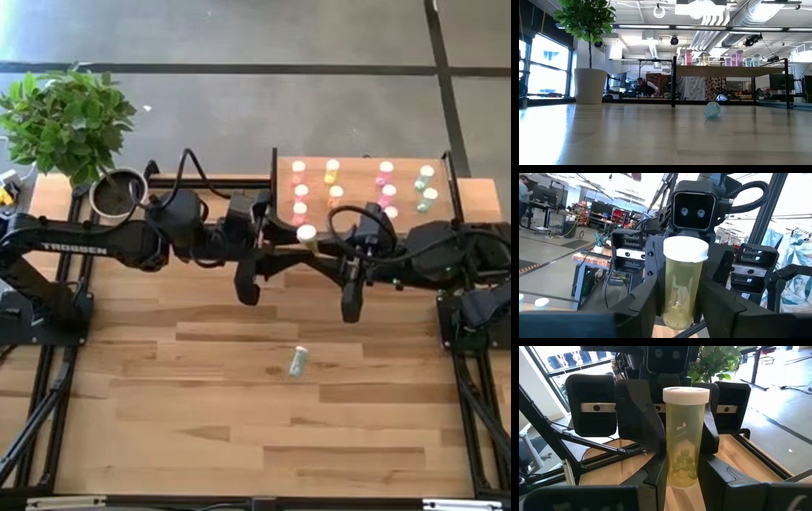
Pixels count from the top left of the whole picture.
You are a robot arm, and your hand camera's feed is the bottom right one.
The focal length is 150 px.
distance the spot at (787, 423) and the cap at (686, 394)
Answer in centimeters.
Straight line: 252.4 centimeters.
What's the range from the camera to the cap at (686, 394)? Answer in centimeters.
That's 8.0 centimeters.
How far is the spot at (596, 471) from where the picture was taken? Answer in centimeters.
Estimated at 67.9 centimeters.
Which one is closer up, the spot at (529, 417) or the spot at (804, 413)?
The spot at (529, 417) is closer to the camera.
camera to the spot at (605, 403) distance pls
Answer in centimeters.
It's about 14.3 centimeters away.
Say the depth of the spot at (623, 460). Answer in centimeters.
Roughly 71.0 centimeters from the viewpoint.
